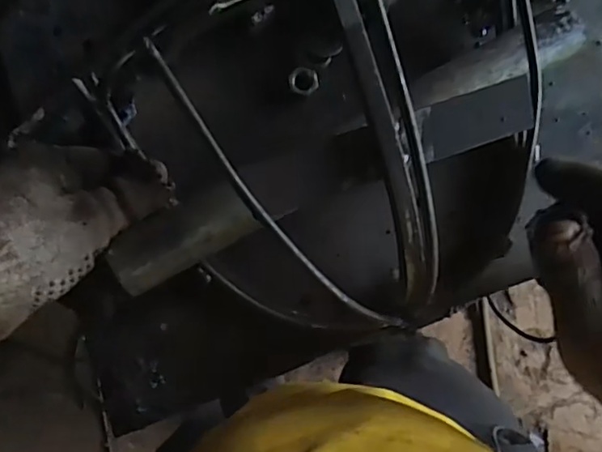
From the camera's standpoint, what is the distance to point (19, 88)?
35.3 cm

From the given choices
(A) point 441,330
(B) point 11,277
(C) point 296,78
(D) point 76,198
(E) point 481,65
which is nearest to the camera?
(B) point 11,277

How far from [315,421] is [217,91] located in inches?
7.98

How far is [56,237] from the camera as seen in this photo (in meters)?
0.266

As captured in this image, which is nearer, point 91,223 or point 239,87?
point 91,223

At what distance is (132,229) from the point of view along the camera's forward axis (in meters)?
0.301

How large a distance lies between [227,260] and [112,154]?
8.9 centimetres

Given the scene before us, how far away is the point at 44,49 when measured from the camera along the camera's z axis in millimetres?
358

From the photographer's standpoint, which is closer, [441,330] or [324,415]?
[324,415]

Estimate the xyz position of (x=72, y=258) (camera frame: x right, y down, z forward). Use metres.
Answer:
(-0.107, 0.015, 0.271)

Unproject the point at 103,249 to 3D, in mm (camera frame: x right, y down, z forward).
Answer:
(-98, 11, 287)

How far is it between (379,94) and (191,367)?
0.653 ft

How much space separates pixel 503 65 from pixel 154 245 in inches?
8.35

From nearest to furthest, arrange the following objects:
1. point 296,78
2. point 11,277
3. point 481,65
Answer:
point 11,277, point 481,65, point 296,78

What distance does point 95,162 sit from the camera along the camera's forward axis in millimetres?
303

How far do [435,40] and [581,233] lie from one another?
17.0 cm

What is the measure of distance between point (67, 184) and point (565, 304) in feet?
0.825

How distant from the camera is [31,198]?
0.265m

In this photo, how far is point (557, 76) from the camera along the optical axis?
1.247 feet

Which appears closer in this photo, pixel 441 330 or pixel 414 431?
pixel 414 431

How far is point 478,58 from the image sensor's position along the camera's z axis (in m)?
0.324

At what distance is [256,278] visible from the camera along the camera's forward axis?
353 mm

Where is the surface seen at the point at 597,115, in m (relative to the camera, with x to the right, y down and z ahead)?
(0.195, -0.073, 0.381)
